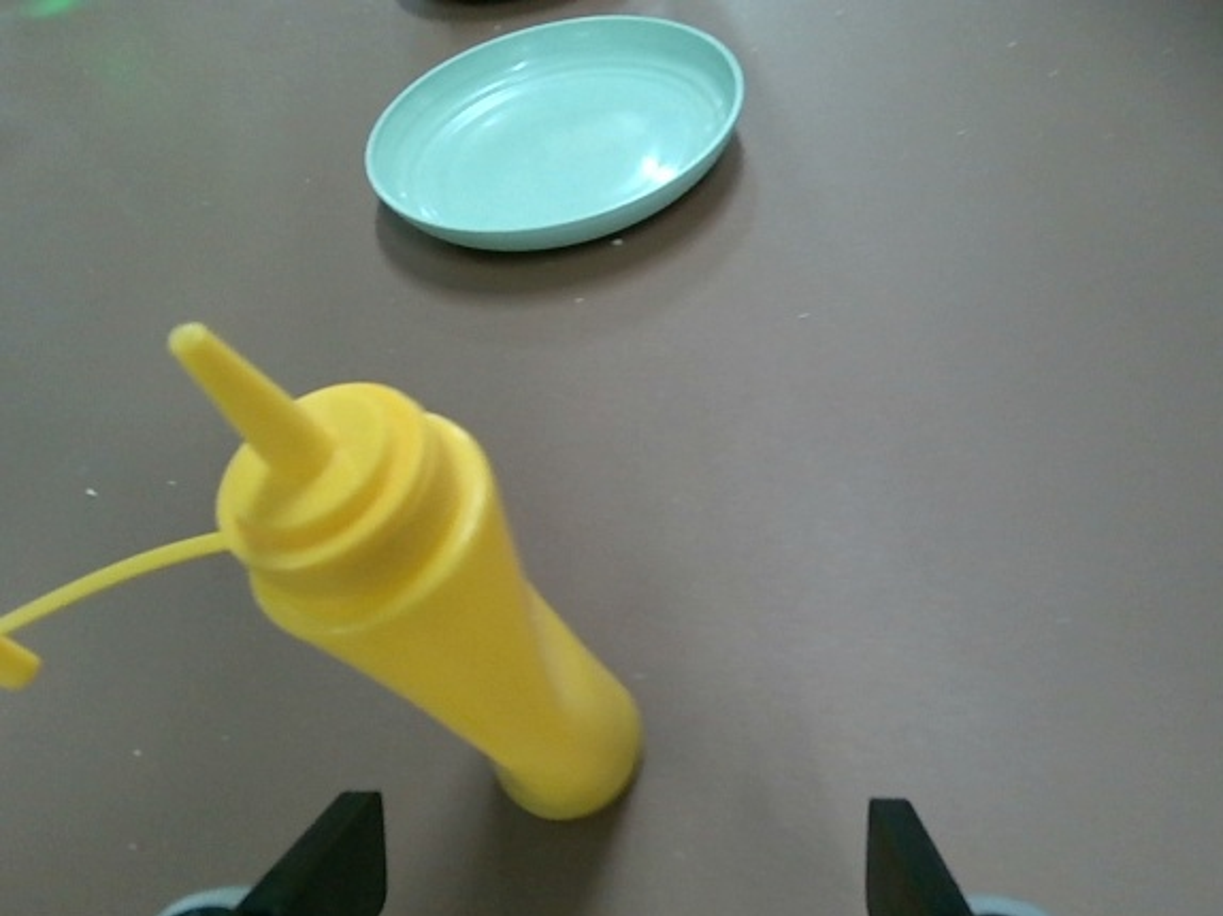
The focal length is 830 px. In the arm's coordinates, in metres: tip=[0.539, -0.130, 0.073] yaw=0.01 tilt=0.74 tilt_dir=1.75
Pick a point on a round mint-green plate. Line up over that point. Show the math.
Round mint-green plate: at (557, 133)
Where the gripper would land: (690, 890)
Error right in the image ≈ -0.066 m
Error up in the image ≈ 0.385 m
Image right, in the arm's axes = (cos(yaw), sin(yaw)) = (cos(0.01), sin(0.01)) = (1.000, 0.010)
Image up, in the arm's axes = (-sin(yaw), cos(yaw)) = (-0.010, 1.000)
Move = error right · image right + error up · image up = -0.066 · (1.000, 0.010) + 0.385 · (-0.010, 1.000) = (-0.070, 0.384) m
Target = tip + move = (0.539, -0.130) + (-0.070, 0.384) = (0.469, 0.254) m
Length of the move = √((-0.070)² + 0.384²) = 0.390 m
Lined up before the move (within 0.02 m)? 0.390 ≥ 0.02, so no
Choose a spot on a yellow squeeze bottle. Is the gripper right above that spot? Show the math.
Yellow squeeze bottle: at (363, 520)
Where the gripper would land: (690, 890)
Error right in the image ≈ -0.033 m
Error up in the image ≈ 0.032 m
Image right, in the arm's axes = (cos(yaw), sin(yaw)) = (cos(0.01), sin(0.01)) = (1.000, 0.010)
Image up, in the arm's axes = (-sin(yaw), cos(yaw)) = (-0.010, 1.000)
Move = error right · image right + error up · image up = -0.033 · (1.000, 0.010) + 0.032 · (-0.010, 1.000) = (-0.033, 0.032) m
Target = tip + move = (0.539, -0.130) + (-0.033, 0.032) = (0.506, -0.098) m
Length of the move = √((-0.033)² + 0.032²) = 0.046 m
Lined up (within 0.02 m)? 0.046 ≥ 0.02, so no
